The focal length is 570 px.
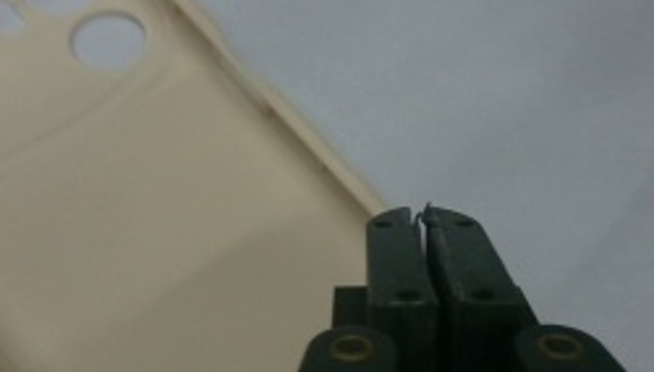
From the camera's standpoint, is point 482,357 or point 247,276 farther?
point 247,276

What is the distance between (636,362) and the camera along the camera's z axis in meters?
0.128

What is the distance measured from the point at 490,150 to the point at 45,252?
0.354ft

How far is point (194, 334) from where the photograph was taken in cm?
12.1

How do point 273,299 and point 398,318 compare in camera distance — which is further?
point 273,299

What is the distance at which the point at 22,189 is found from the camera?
13.0cm

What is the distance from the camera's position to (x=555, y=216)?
14.2 centimetres

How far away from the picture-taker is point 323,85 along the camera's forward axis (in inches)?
5.91

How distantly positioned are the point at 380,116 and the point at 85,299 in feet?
0.267

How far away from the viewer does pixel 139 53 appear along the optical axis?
5.80 inches

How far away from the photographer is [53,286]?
0.122m

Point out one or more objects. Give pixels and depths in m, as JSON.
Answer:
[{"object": "beige phone case", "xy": [82, 205], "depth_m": 0.130}]

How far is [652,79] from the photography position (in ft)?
0.534

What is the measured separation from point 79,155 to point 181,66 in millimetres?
33

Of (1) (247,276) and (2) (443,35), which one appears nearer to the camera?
(1) (247,276)

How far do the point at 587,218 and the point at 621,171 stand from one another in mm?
19

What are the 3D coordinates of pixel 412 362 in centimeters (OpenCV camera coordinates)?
(0.9, 2.0, 6.1)

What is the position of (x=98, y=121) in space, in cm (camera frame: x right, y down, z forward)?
(-5.3, -1.5, 13.9)
